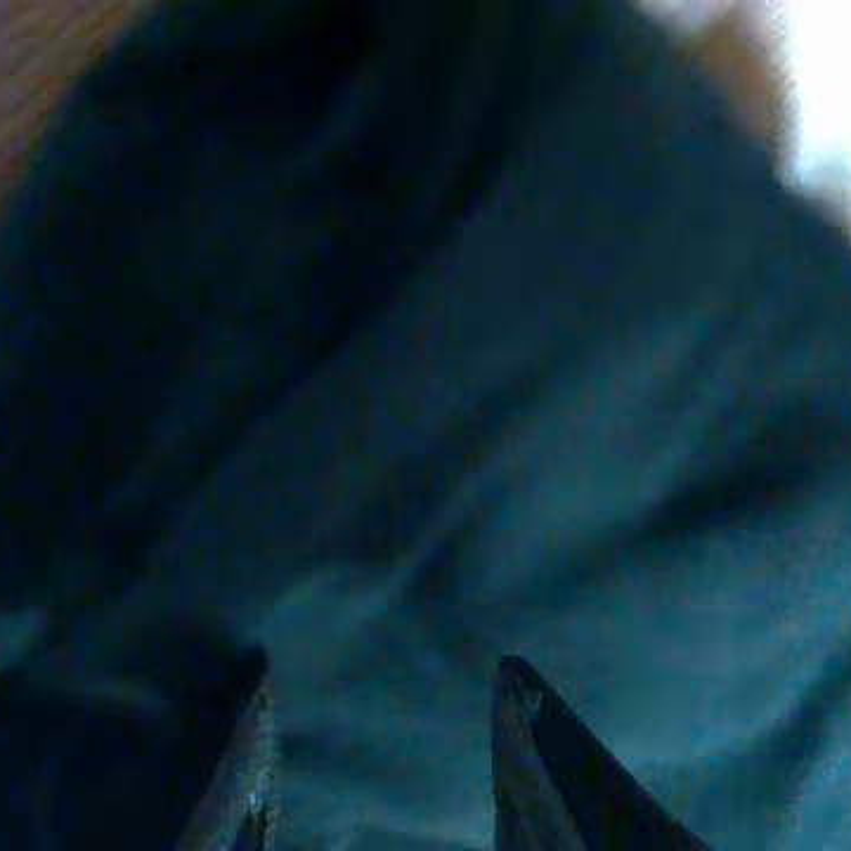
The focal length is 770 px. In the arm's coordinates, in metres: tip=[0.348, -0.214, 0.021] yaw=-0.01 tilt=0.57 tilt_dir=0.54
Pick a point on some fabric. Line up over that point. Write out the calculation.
Fabric: at (426, 386)
Where the gripper would land: (296, 614)
Offset right in the image: about 0.023 m
Offset up in the image: about 0.035 m
Image right, in the arm's axes = (cos(yaw), sin(yaw)) = (cos(-0.01), sin(-0.01)) = (1.000, -0.010)
Image up, in the arm's axes = (-sin(yaw), cos(yaw)) = (0.010, 1.000)
Move = offset right * image right + offset up * image up = 0.023 * (1.000, -0.010) + 0.035 * (0.010, 1.000) = (0.023, 0.035) m
New position = tip + move = (0.348, -0.214) + (0.023, 0.035) = (0.371, -0.179) m
Length of the move = sqrt(0.023^2 + 0.035^2) = 0.042 m
Lined up already (within 0.02 m)? 0.042 >= 0.02, so no
